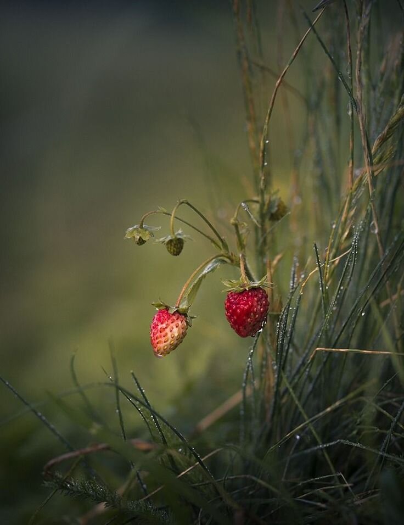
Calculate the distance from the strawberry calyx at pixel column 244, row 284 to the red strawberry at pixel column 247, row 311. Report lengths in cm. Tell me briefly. I get 0.9 cm.
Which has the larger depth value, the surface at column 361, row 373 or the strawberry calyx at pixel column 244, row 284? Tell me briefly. The surface at column 361, row 373.
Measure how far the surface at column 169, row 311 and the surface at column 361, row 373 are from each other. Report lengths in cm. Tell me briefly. Approximately 7.9 cm.
